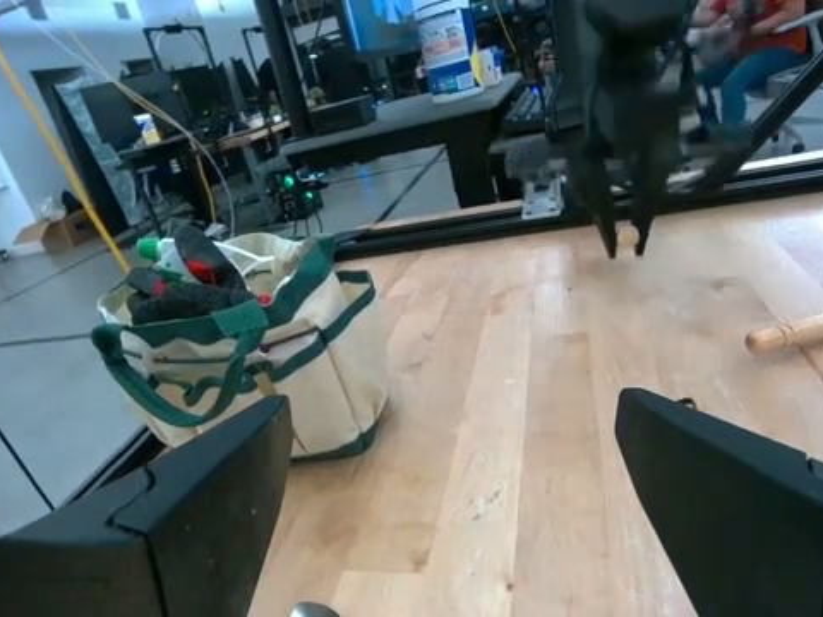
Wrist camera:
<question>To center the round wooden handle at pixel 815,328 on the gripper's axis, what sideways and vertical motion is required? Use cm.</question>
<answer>right by 27.7 cm, then down by 8.3 cm</answer>
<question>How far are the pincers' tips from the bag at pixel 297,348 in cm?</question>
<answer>23.0 cm</answer>
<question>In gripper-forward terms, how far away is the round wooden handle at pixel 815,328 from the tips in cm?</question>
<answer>25.8 cm</answer>
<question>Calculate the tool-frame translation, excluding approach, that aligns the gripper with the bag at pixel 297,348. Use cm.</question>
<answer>left by 7.1 cm, then down by 7.6 cm</answer>
